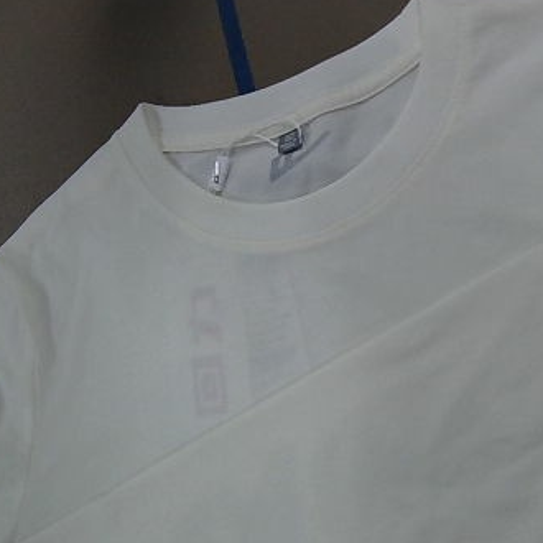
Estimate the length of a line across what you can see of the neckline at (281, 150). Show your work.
Actual size ≈ 17.4 cm
Endpoints: (160, 202), (457, 76)
Apparent size = √((457 - 160)² + (202 - 76)²) = 323 px
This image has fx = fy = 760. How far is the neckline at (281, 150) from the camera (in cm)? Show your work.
Depth = focal length · actual size / apparent size = 760 · 17.4 / 323 = 40.9 cm
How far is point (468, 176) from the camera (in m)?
0.359
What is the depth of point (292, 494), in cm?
36.7
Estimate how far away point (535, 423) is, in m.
0.330
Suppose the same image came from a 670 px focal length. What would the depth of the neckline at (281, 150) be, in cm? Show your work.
Depth = focal length · actual size / apparent size = 670 · 17.4 / 323 = 36.1 cm
